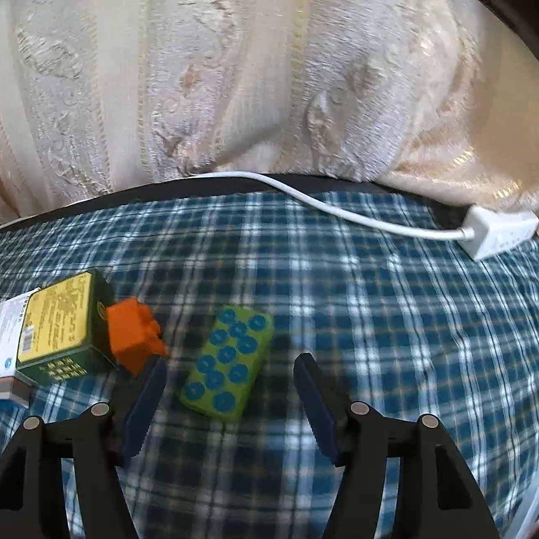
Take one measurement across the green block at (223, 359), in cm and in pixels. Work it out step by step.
True span ~ 3.1 cm
Edge pixels: (201, 350), (257, 373)
Apparent span = sqrt((257 - 201)**2 + (373 - 350)**2) = 61 px
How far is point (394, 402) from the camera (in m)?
0.11
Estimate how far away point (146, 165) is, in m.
0.26
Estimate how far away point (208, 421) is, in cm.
11.9
